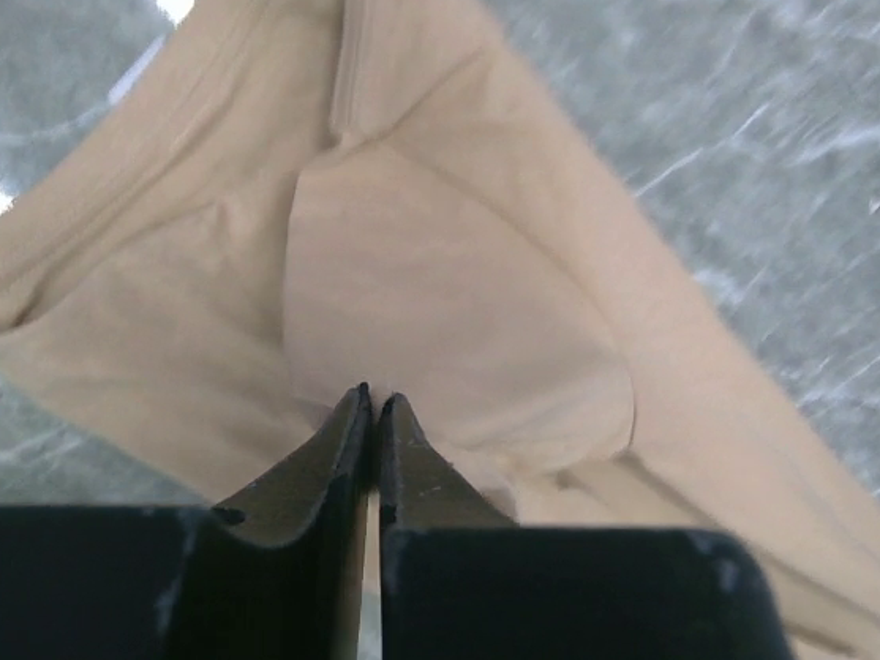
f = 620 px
[request] State the lateral offset of the tan cloth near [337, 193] with respect to the gripper tips.
A. left by 2.2 cm
B. right by 2.2 cm
[reply] A
[request] What is the depth gap between the gripper fingertips and the tan cloth, along the approach direction only?
A. 19.7 cm
B. 11.8 cm
[reply] B
